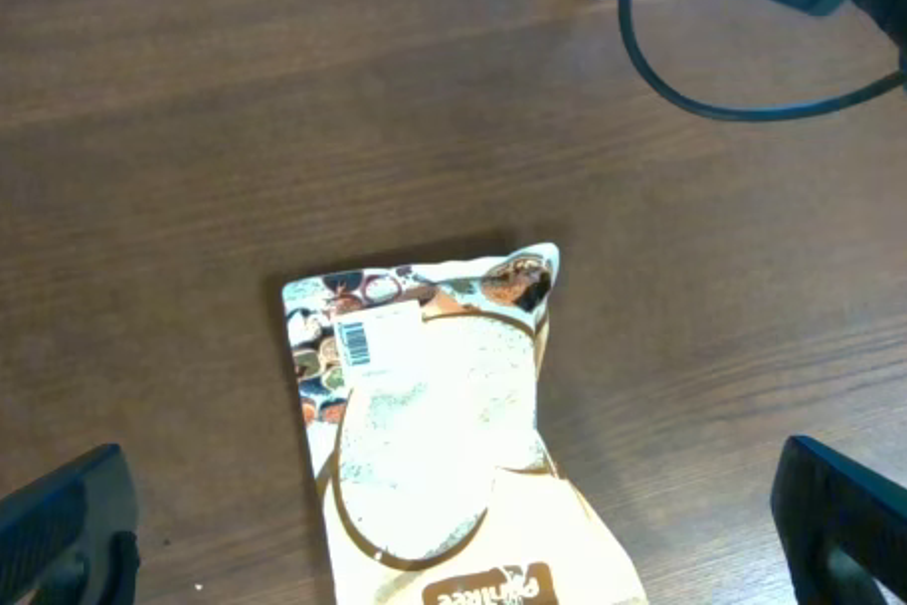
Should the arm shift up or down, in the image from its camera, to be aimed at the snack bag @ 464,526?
Down.
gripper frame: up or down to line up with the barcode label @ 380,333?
Down.
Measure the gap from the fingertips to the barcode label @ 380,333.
26.6 cm.
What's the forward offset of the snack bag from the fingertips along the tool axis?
17.0 cm.
